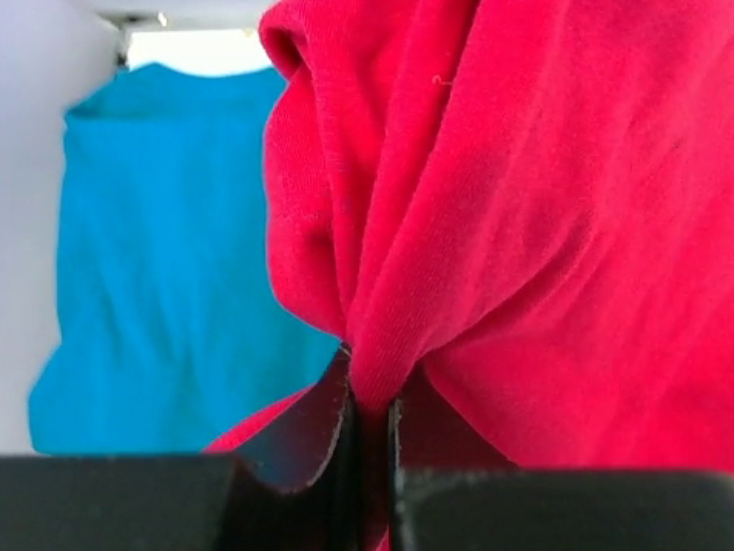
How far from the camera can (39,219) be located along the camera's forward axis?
0.40m

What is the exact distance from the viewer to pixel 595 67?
0.12 meters

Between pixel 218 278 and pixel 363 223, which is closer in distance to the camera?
pixel 363 223

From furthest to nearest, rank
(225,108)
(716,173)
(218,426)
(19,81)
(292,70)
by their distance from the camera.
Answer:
(19,81) > (225,108) > (218,426) > (716,173) > (292,70)

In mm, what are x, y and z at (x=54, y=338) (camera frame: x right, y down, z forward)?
(-208, 42, 416)

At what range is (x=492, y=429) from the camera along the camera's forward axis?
5.60 inches

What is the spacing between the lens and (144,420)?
0.991 feet

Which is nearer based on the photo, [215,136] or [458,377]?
[458,377]

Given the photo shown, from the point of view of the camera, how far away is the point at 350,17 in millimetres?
124

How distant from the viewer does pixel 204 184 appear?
0.31m

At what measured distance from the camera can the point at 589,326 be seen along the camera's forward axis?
0.16 meters

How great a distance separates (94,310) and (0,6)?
190 mm

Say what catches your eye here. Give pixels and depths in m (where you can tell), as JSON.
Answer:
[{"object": "teal-blue t-shirt", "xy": [171, 256], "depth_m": 0.311}, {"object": "red t-shirt", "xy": [602, 210]}]

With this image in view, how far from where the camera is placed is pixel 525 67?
9.7cm

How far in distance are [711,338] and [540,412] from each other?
0.08 metres

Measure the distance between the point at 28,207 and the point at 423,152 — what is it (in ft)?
1.19

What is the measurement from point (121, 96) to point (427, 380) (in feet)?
1.00

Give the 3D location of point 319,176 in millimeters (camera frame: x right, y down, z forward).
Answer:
(-10, -21, 127)
